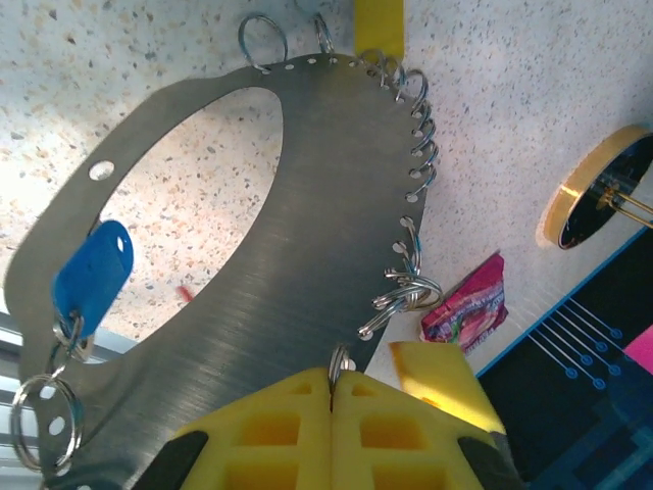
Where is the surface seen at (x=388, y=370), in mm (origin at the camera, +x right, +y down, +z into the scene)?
(73, 148, 469)

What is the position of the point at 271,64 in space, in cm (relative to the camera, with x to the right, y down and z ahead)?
(-2.5, -8.1, 17.8)

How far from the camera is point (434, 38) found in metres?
0.22

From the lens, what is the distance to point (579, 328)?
74.6cm

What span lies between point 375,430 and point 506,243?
410 mm

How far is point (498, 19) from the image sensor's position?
0.766ft

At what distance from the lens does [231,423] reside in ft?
0.22

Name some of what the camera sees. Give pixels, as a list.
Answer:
- blue-tagged key (92, 276)
- keyring (424, 130)

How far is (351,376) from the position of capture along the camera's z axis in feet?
0.28

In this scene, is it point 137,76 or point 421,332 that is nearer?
point 137,76

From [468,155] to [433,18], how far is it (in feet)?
0.38

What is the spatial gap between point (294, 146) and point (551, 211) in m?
0.36

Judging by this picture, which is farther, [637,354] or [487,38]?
[637,354]

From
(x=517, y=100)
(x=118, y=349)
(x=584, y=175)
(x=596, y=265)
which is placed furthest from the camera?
(x=596, y=265)

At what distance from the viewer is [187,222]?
20.3cm

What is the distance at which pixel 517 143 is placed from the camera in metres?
0.33

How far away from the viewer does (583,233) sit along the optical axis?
1.602 feet

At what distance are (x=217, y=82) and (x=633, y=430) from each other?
81.5cm
